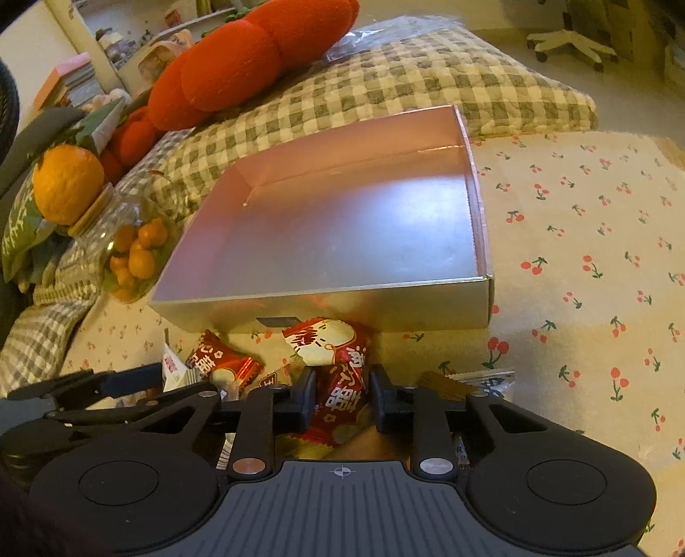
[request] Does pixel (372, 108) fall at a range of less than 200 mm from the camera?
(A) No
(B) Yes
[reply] A
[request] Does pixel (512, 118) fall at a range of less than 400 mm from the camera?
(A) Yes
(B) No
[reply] A
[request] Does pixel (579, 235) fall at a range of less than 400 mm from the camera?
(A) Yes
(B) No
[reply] A
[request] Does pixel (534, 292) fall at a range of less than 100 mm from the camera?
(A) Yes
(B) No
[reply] B
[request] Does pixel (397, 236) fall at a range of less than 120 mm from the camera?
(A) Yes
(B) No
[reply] B
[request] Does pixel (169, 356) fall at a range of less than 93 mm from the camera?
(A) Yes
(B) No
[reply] B
